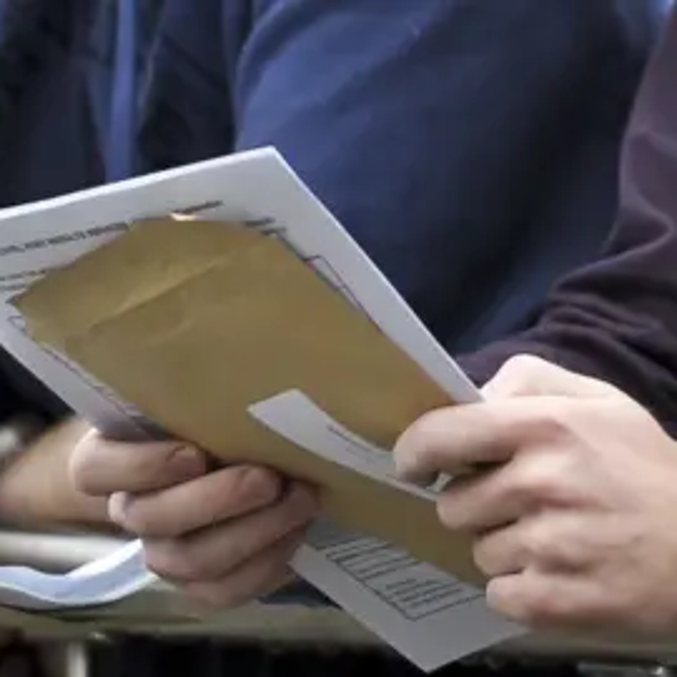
Q1. From where this photo was taken, how far away is the creased envelope at (244, 354)? In centimetres, please. Round it. Say it as you would aloud.
A1. One hundred thirteen centimetres.

